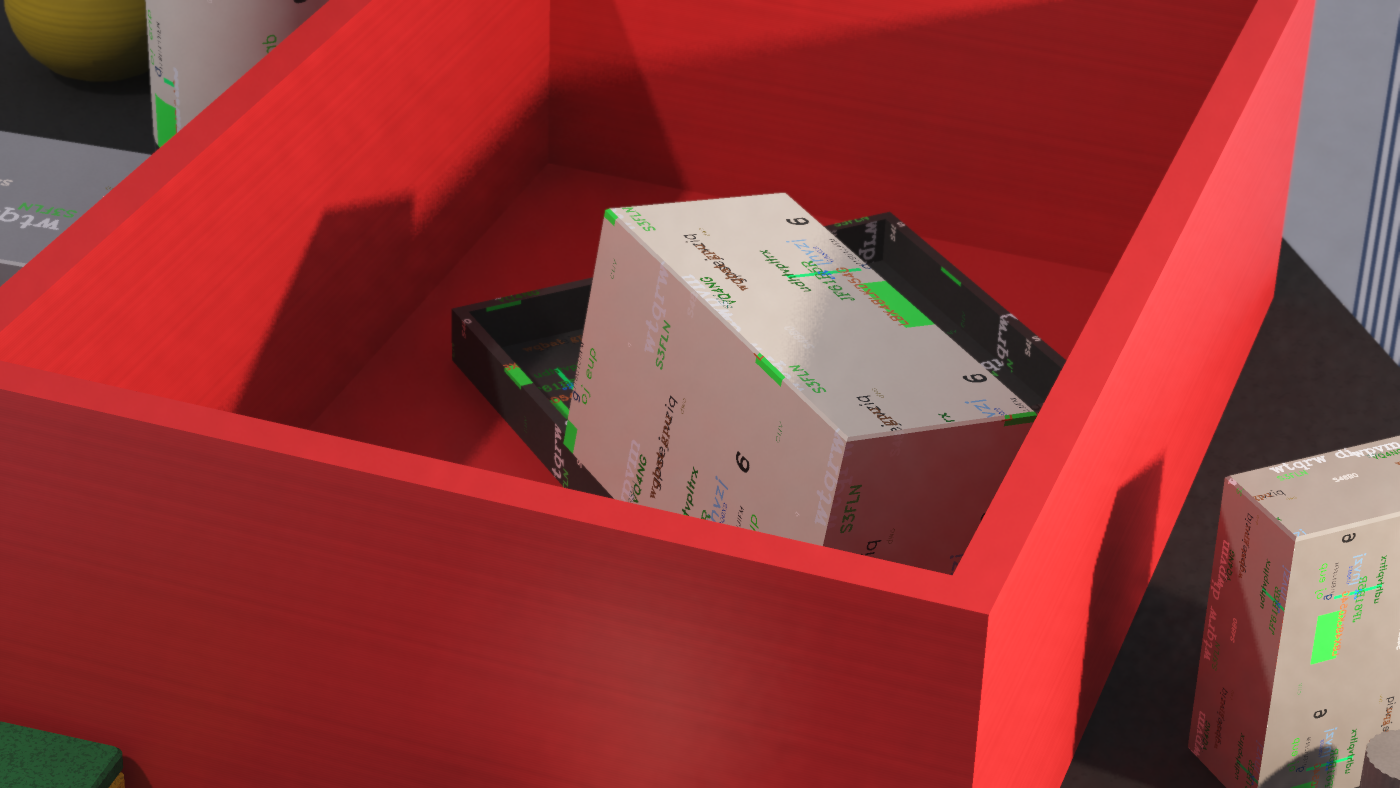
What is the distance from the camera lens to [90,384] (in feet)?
2.456

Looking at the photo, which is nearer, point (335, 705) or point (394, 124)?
point (335, 705)

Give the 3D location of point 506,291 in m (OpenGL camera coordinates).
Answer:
(-0.062, 0.033, -1.031)

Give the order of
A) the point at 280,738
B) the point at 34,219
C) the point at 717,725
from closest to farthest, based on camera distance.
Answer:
1. the point at 717,725
2. the point at 280,738
3. the point at 34,219

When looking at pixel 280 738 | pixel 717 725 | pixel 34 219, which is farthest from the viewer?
pixel 34 219

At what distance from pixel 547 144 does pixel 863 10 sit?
12.9 cm

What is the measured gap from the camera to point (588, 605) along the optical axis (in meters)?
0.717

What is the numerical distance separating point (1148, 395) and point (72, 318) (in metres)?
0.273

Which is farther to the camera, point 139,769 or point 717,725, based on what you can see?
point 139,769

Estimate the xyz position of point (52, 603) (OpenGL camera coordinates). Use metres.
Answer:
(-0.154, -0.050, -0.773)

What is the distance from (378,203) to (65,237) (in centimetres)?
17.6

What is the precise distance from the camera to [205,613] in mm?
757

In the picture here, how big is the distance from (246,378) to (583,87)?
8.85 inches

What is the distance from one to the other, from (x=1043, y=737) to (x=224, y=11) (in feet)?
1.195

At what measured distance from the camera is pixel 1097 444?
77.1 centimetres

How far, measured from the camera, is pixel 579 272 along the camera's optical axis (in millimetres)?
1044

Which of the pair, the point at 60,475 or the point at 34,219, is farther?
the point at 34,219

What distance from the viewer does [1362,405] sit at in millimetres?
994

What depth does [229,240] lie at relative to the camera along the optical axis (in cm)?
87.8

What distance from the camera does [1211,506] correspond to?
94.2 cm

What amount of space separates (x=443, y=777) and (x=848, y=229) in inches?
13.12

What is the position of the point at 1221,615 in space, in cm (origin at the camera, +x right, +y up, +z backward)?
(13.1, -5.5, -81.3)

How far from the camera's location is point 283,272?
917mm
